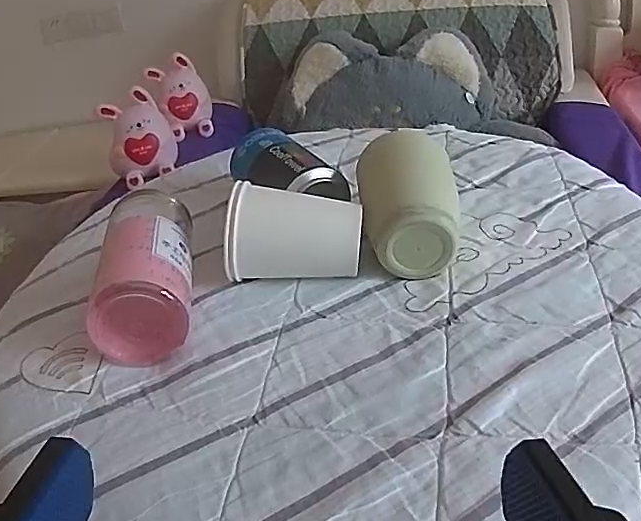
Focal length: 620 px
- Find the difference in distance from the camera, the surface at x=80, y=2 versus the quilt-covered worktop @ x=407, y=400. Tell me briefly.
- The surface at x=80, y=2 is farther by 44.0 in.
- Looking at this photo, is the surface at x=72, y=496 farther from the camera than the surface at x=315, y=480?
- No
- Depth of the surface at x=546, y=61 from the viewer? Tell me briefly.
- 45.1 in, roughly.
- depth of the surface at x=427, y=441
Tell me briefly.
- It's roughly 12.2 in from the lens.
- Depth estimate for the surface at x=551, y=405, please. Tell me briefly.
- 12.4 in from the camera.
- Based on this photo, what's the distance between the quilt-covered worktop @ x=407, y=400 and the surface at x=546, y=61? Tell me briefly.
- approx 40.5 in
